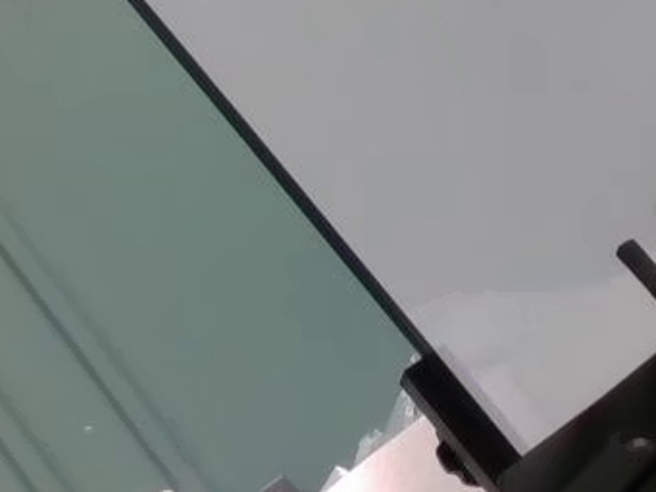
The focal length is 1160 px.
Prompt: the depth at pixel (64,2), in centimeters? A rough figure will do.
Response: 210

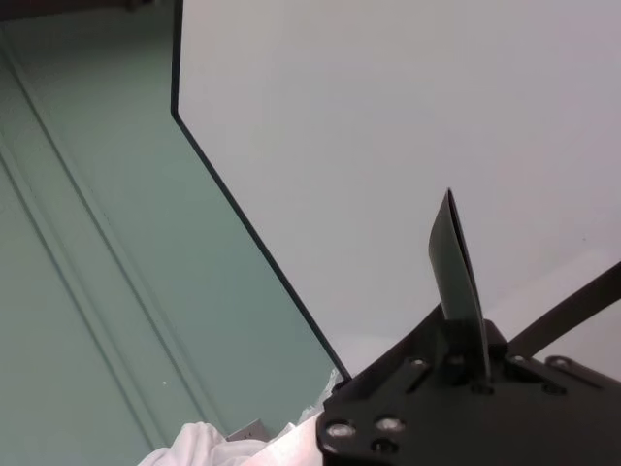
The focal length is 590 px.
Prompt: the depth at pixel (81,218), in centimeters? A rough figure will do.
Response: 192

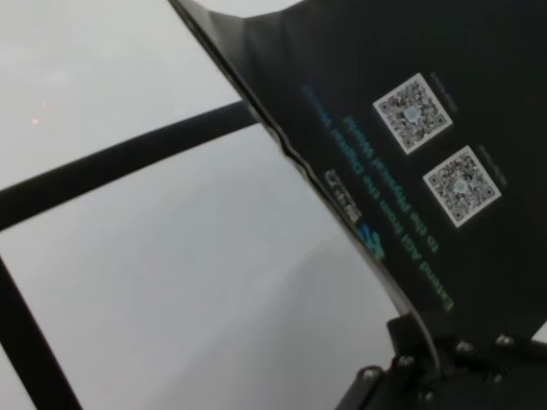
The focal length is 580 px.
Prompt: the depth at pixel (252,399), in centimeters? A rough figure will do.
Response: 28

